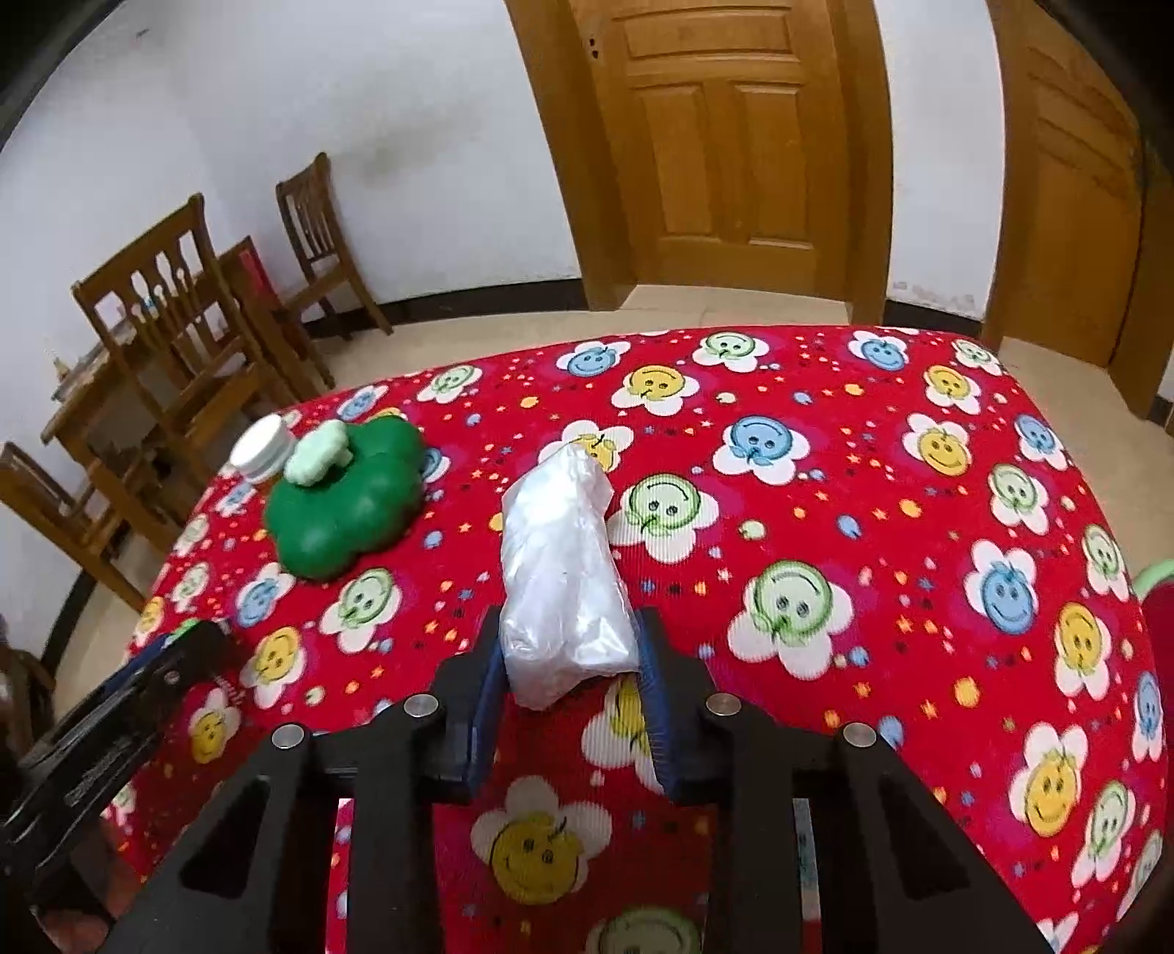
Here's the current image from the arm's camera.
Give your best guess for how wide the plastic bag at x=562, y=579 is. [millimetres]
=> Approximately 29 millimetres.
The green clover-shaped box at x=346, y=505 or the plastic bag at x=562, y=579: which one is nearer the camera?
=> The plastic bag.
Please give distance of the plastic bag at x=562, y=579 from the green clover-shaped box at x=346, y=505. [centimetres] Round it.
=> Approximately 12 centimetres.
